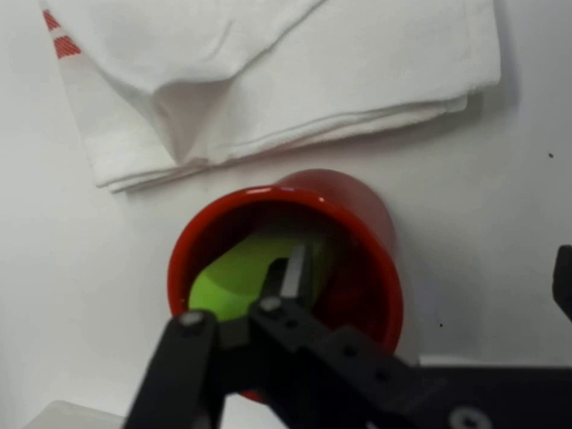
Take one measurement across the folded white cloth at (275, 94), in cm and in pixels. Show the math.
Real size: about 20.6 cm
Endpoints: (67, 94), (467, 94)
Size in pixels = 467 - 67 = 400 px
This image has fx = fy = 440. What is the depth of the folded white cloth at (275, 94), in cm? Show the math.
Distance = focal length * real size / size in pixels = 440 * 20.6 / 400 = 22.7 cm
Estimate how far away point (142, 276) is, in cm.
27.0
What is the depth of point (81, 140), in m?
0.255
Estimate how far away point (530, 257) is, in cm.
22.5
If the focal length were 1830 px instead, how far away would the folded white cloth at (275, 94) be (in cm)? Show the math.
Distance = focal length * real size / size in pixels = 1830 * 20.6 / 400 = 94.2 cm
